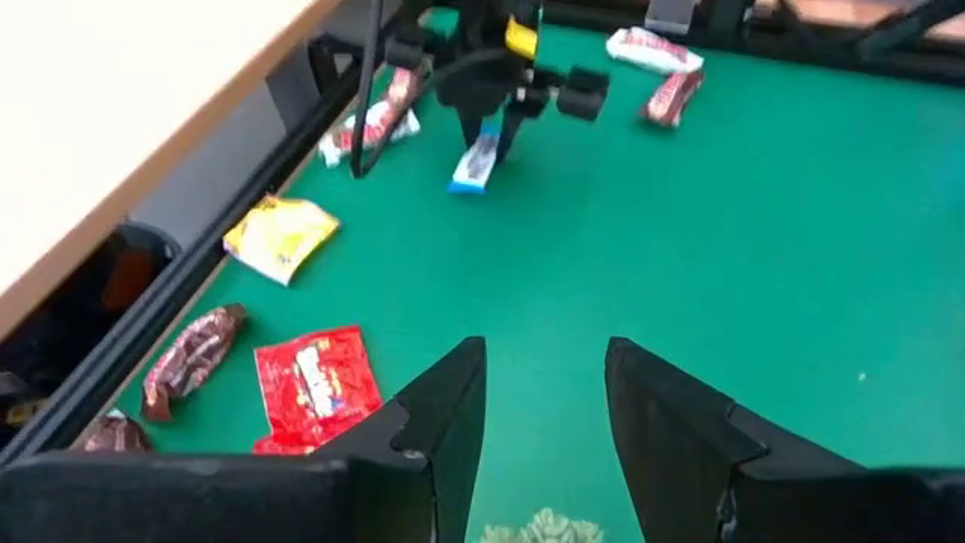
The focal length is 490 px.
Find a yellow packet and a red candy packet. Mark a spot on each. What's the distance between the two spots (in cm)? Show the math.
Yellow packet: pixel (287, 227), depth ≈ 40.0 cm
Red candy packet: pixel (320, 391), depth ≈ 32.3 cm
Offset across the image ≈ 12.9 cm
Depth offset = 40.0 - 32.3 = 7.7 cm
Total distance = √(offset across the image² + depth offset²) = √(12.9² + 7.7²) = 15.0 cm
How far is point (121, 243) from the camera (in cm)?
84.5
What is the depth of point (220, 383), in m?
0.334
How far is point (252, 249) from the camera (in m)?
0.389
